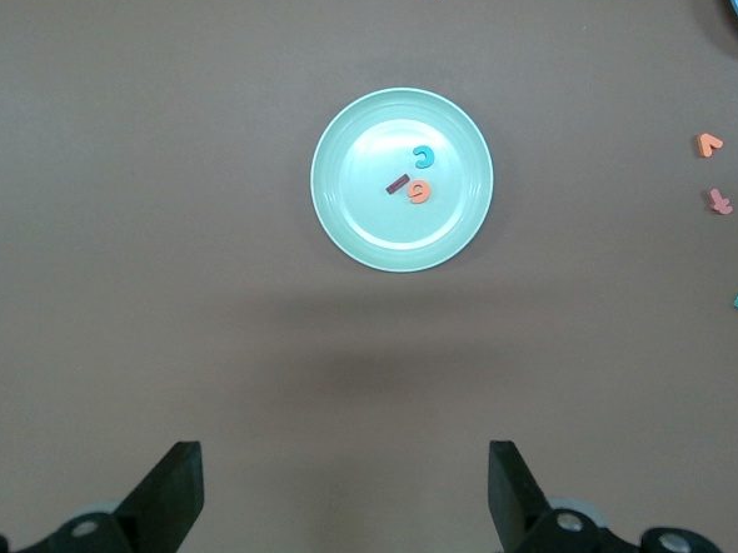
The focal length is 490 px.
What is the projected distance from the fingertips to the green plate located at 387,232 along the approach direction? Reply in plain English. In the gripper's forward direction, the gap from the tips to the green plate located at 387,232 measures 39.5 centimetres.
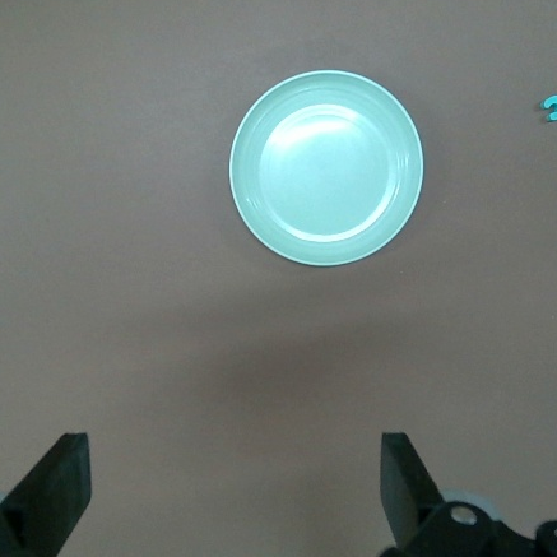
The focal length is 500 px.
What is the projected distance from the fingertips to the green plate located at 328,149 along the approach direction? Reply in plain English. In the gripper's forward direction, the gap from the tips to the green plate located at 328,149 measures 36.9 centimetres.
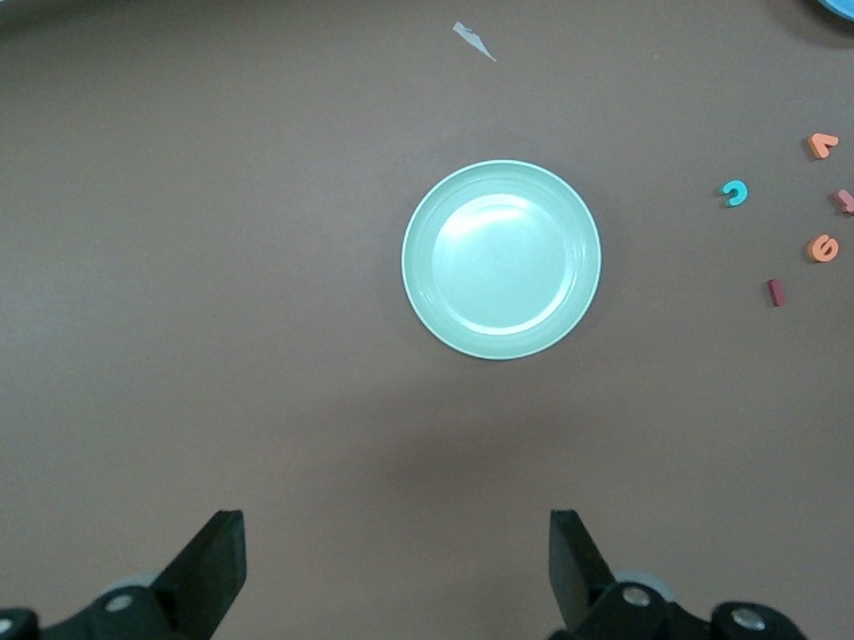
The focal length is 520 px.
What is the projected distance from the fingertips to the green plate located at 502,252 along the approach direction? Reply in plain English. In the gripper's forward direction, the gap from the tips to the green plate located at 502,252 measures 37.8 centimetres.
